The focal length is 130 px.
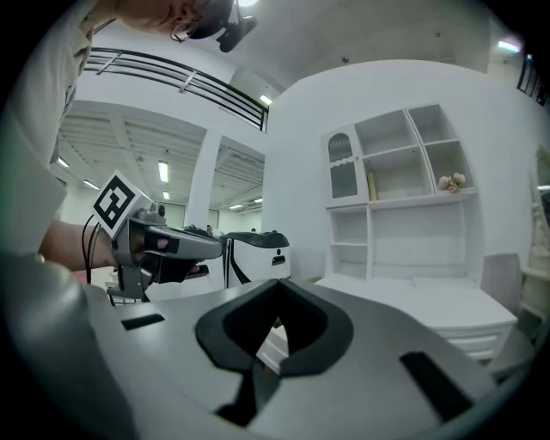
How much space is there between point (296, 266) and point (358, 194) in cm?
90.3

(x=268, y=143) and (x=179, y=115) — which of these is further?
(x=268, y=143)

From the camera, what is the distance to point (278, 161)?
1625 millimetres

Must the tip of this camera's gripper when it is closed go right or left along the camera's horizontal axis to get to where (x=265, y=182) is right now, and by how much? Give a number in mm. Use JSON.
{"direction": "left", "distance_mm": 160}

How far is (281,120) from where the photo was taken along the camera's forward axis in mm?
1681

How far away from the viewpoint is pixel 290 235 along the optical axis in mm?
1370

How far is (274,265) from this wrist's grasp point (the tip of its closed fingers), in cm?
92.4

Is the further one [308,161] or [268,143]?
[268,143]

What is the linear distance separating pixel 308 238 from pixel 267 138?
167.0 cm

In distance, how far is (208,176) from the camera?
1.272 metres

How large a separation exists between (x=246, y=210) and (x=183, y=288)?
3.730 metres

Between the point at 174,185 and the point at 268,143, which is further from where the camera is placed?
the point at 174,185

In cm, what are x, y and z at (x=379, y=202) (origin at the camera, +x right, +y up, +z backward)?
(57.5, 9.3, -62.2)

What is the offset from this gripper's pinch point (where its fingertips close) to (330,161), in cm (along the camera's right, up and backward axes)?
(38.6, 47.0, -74.7)

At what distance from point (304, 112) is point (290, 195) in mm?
1127

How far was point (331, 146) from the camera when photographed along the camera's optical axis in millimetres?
852

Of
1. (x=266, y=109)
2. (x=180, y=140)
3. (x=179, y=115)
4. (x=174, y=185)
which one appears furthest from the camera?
(x=174, y=185)

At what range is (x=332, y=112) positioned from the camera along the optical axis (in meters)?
1.085

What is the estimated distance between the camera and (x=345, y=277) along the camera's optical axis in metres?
0.807

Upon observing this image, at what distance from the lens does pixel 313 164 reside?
1.231 metres

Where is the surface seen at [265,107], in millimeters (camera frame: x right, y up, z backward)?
(-235, 2178, -2076)

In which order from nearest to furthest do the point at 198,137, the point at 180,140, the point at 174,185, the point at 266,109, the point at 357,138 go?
the point at 357,138
the point at 198,137
the point at 180,140
the point at 266,109
the point at 174,185

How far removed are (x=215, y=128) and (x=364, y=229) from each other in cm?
188.1

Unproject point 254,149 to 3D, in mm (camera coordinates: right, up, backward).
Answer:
(-334, 1007, -1722)

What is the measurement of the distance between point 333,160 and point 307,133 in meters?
0.731

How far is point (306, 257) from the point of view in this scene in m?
1.206

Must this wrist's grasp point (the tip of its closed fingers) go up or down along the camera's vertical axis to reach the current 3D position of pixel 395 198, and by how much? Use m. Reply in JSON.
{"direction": "up", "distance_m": 0.160}
